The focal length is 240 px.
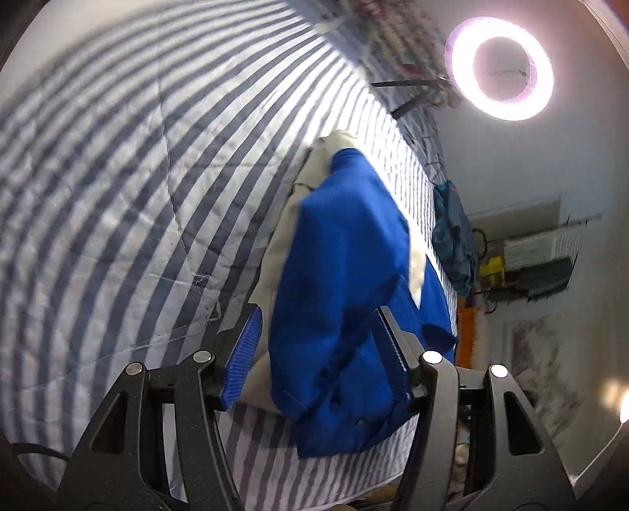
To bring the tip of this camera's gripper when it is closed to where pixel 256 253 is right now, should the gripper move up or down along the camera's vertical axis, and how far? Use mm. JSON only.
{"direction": "up", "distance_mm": 30}

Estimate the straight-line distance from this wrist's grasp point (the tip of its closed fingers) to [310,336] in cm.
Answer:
2.8

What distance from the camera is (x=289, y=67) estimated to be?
0.824ft

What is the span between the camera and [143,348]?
0.10 meters

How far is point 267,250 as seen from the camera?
0.18 metres

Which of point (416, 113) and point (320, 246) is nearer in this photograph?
point (320, 246)

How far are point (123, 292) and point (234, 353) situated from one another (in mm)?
85

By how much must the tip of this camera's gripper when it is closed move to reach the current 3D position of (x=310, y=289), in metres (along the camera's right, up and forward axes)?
(-0.003, 0.008, 0.020)

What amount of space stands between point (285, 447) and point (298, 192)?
242 mm

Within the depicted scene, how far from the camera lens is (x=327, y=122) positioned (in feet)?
0.95

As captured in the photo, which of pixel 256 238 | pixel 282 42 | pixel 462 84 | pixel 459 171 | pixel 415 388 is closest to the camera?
pixel 415 388

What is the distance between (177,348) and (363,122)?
1.395 ft

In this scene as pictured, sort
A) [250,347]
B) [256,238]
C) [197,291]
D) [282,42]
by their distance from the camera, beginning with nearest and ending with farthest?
[250,347] < [197,291] < [256,238] < [282,42]

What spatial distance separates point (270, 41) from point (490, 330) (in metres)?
3.97

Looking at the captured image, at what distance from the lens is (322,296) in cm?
15.0

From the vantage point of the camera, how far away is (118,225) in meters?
0.11

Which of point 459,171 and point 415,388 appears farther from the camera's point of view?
point 459,171

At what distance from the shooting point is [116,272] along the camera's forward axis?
102 mm

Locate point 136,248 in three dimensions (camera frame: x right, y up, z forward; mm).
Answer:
(-105, -1, 113)

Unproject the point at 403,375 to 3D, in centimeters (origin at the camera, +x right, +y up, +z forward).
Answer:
(2.9, -4.3, 6.9)

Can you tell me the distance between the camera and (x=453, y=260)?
0.54 metres

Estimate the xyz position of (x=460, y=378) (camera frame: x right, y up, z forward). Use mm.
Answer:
(49, -45, 62)

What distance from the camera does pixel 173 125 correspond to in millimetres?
136

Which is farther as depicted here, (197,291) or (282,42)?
(282,42)

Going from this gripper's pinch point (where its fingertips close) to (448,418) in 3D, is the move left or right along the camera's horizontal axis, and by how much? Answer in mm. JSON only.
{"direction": "right", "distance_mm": 35}

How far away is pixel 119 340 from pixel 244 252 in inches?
4.24

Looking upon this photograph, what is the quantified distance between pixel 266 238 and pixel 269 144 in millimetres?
89
